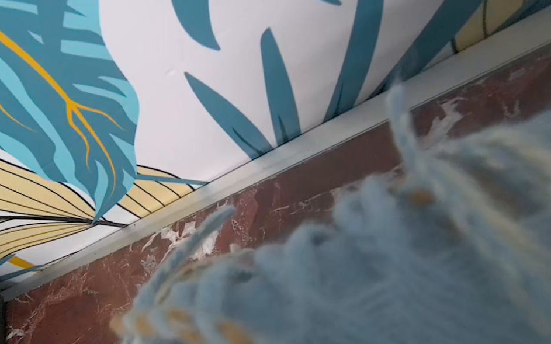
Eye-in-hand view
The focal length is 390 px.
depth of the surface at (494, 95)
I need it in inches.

It's 10.0 inches away.

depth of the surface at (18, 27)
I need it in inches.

It's 7.7 inches away.

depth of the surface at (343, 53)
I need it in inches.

It's 10.6 inches away.

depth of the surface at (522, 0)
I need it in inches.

It's 10.6 inches away.

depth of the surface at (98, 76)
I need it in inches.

It's 9.2 inches away.

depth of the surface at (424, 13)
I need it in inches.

It's 10.2 inches away.

